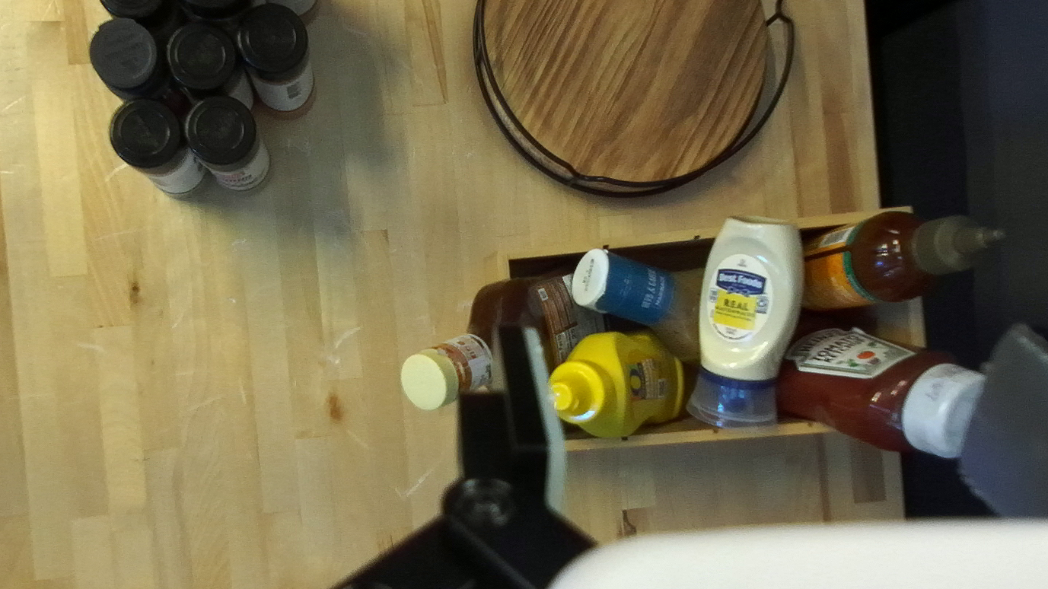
object width the jar:
4 cm
the bottles at (748,303) → the jar at (288,87) length:
34 cm
